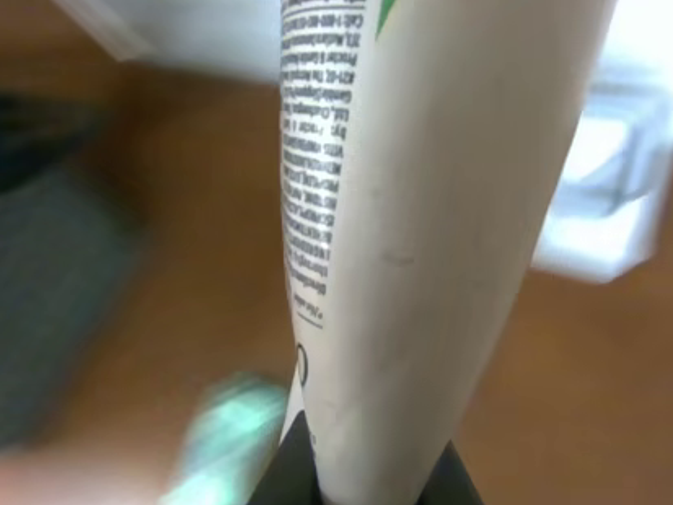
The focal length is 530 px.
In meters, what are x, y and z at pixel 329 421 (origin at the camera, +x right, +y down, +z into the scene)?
(-0.001, 0.022, 0.070)

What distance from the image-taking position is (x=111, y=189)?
30.00 inches

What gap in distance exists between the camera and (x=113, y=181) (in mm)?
768

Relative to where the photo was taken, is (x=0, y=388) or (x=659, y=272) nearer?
(x=659, y=272)

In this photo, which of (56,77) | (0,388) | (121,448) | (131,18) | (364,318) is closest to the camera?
(364,318)

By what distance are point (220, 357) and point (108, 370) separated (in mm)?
153

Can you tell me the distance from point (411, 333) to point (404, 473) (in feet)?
0.060

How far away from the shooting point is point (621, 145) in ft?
1.257

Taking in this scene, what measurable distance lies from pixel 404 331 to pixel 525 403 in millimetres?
391

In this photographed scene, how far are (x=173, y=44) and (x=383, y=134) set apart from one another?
31.04 inches

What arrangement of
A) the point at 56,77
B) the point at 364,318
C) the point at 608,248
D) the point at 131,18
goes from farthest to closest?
1. the point at 56,77
2. the point at 131,18
3. the point at 608,248
4. the point at 364,318

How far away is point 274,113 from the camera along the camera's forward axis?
69.0 centimetres

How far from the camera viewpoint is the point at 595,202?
387 millimetres

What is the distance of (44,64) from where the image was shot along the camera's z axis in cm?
85.5

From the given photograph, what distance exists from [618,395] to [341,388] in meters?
0.393

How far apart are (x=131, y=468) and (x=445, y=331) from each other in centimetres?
56.3

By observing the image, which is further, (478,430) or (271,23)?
(271,23)

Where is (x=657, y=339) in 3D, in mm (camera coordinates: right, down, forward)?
(245, 67, 392)

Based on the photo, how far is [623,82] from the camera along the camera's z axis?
411 millimetres

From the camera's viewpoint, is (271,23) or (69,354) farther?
(69,354)

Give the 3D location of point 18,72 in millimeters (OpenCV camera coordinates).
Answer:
(-494, -281, 833)

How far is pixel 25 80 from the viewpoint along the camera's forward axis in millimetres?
842

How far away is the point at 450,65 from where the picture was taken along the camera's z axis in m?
0.057
